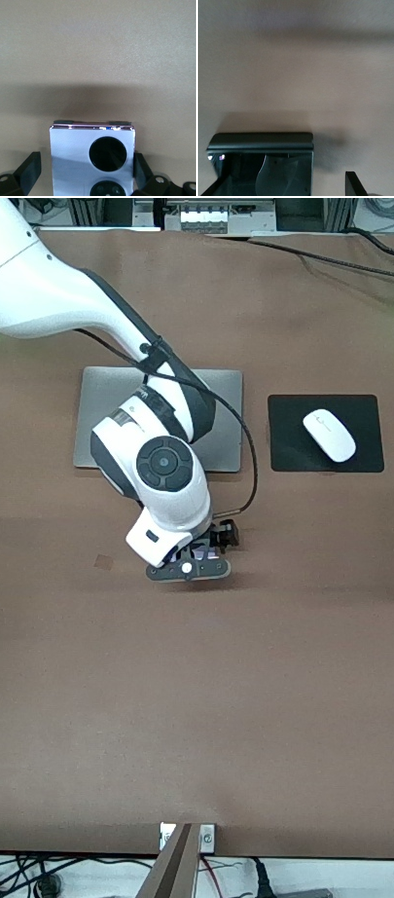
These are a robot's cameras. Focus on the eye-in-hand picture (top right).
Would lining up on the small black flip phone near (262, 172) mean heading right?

No.

